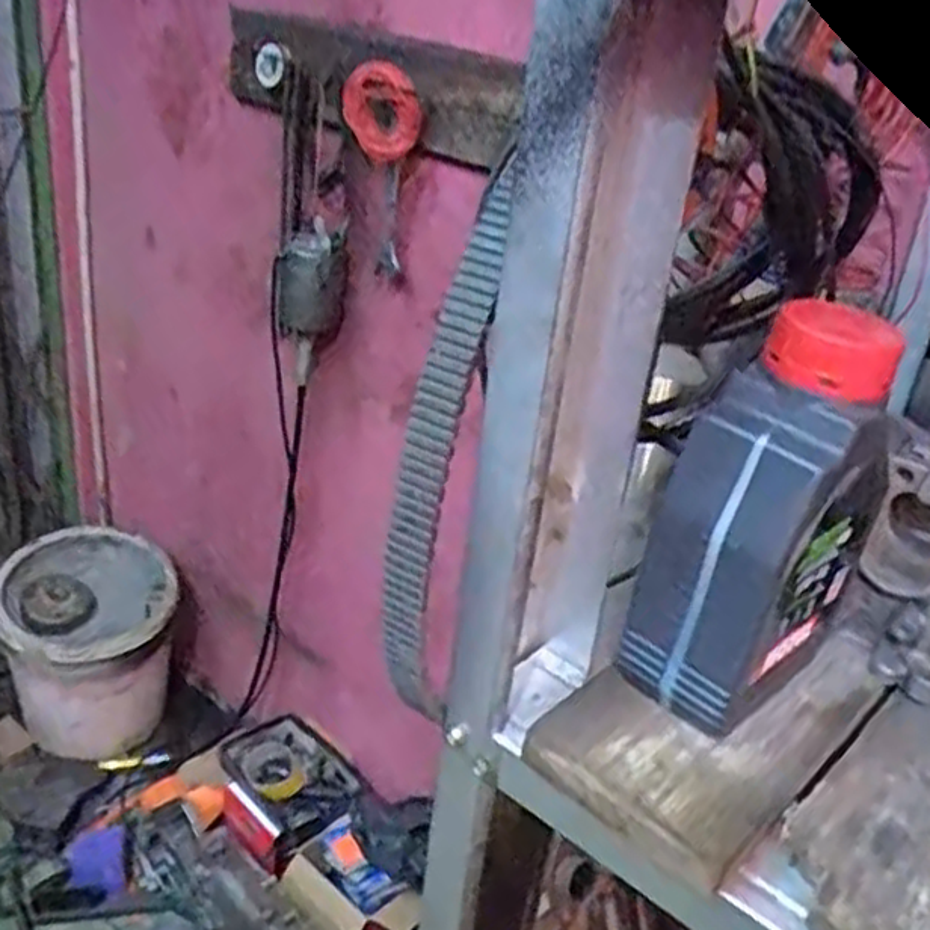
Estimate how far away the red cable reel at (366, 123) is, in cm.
107.4
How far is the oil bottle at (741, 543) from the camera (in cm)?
45.8
